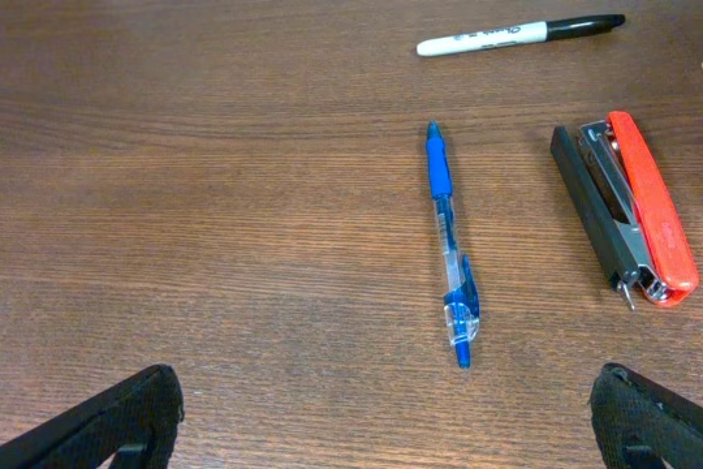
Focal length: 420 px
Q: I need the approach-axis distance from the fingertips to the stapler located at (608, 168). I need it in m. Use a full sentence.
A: The stapler lies ahead of the gripper tips, along the gripper axis, by 0.130 metres.
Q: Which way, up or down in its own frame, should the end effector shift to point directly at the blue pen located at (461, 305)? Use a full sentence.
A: In the gripper's own frame, the vertical direction toward the blue pen located at (461, 305) is down.
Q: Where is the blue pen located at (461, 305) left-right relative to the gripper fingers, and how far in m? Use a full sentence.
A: Measured left/right from the fingertips, the blue pen sits 0.032 metres right.
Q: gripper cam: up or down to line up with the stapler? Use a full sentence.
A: For the jaws to point directly at the stapler, the camera frame direction is up.
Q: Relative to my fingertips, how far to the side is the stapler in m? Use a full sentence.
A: The left/right displacement of the stapler relative to the tool tip is 0.108 metres right.
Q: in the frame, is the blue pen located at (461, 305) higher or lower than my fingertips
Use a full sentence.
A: In the frame, the blue pen located at (461, 305) appears higher than the fingertips.
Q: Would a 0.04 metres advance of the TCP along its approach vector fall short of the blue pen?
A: yes
